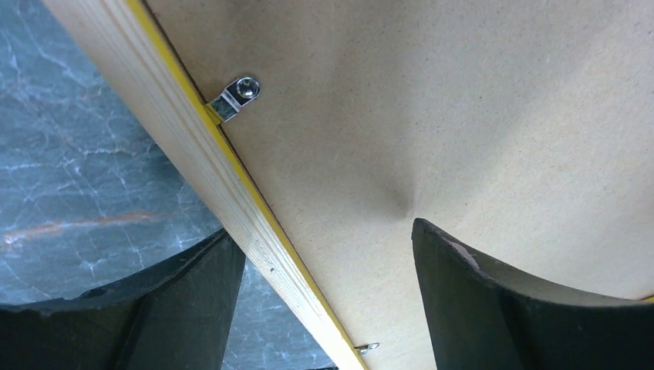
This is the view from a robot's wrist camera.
the board at <432, 100> offset left or right of the fingertips	right: 0.038 meters
gripper advance needed to reach the board at <432, 100>	0.020 meters
